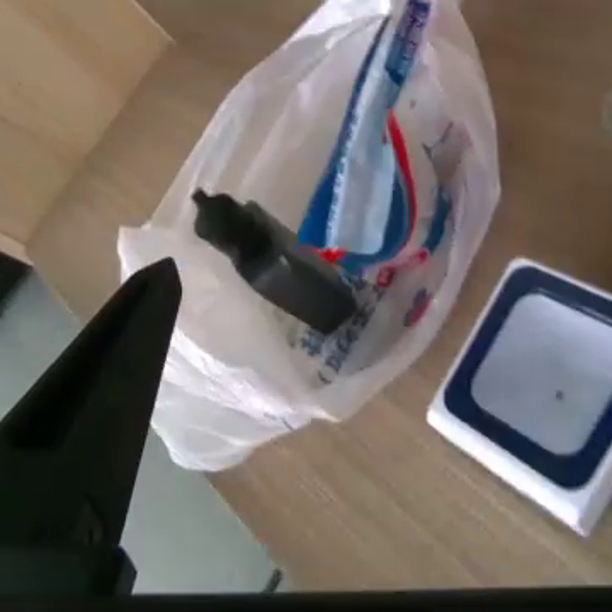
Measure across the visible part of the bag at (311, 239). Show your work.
Physical size ≈ 36.2 cm
Endpoints: (158, 432), (472, 39)
Apparent size = sqrt((472 - 158)^2 + (432 - 39)^2) = 503 px
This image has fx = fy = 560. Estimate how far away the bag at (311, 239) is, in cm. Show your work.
Distance from the camera = focal length * physical size / apparent size = 560 * 36.2 / 503 = 40.3 cm
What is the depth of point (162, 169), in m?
0.605
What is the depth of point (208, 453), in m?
0.394
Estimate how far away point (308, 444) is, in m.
0.391
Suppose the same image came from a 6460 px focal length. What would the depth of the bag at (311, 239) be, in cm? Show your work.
Distance from the camera = focal length * physical size / apparent size = 6460 * 36.2 / 503 = 464.9 cm
